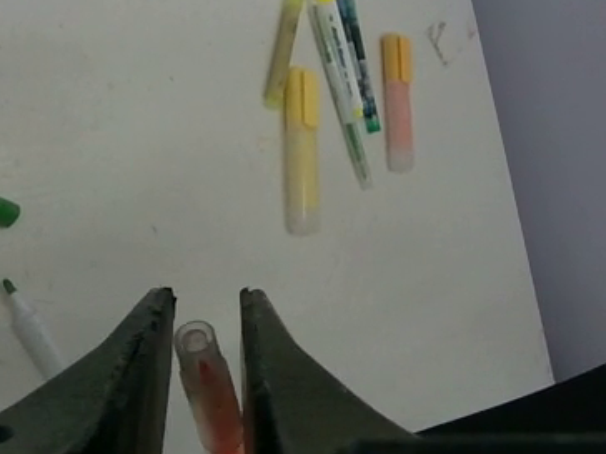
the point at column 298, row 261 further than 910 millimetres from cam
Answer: Nope
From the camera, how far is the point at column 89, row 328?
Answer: 330 millimetres
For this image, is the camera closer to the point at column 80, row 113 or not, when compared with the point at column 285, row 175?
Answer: Yep
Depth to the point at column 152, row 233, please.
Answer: 365 millimetres
